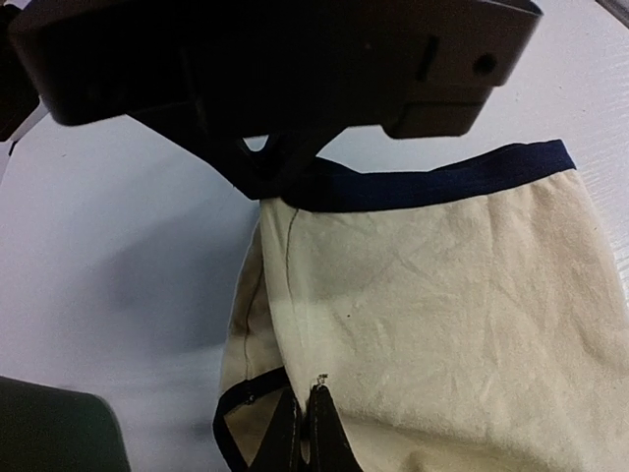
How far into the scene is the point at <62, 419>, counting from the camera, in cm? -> 10.9 cm
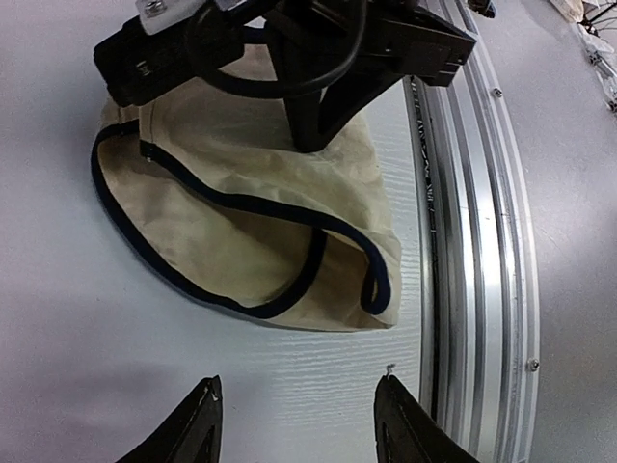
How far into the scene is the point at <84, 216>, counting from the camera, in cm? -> 15.6 cm
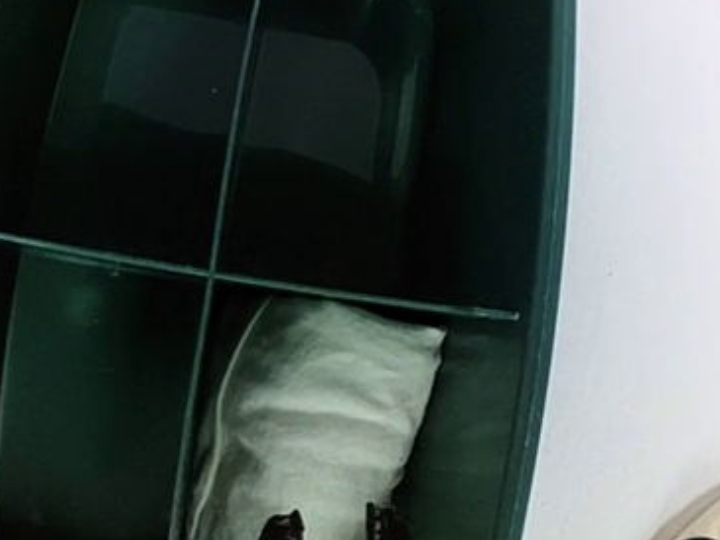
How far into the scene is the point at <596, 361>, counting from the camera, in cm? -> 22.2 cm
